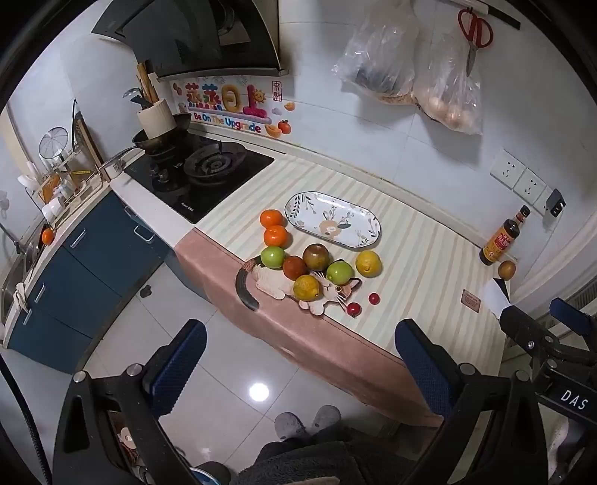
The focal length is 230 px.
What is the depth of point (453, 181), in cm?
55.4
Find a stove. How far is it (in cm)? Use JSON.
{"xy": [202, 175], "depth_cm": 71.3}
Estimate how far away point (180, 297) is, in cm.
133.3
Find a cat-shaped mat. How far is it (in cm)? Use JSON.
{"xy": [328, 295], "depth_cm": 53.2}
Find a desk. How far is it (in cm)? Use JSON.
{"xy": [429, 261], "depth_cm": 58.6}
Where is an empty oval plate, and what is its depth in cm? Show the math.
Position in the image: (332, 220)
Edge pixels: (287, 202), (380, 237)
Size in the image = √((380 − 287)² + (237 − 202)²) = 99 px
Actual size ≈ 28.6 cm
Distance = focal length × actual size ÷ size in the image = 230 × 28.6 ÷ 99 = 66.4 cm
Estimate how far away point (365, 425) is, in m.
0.933
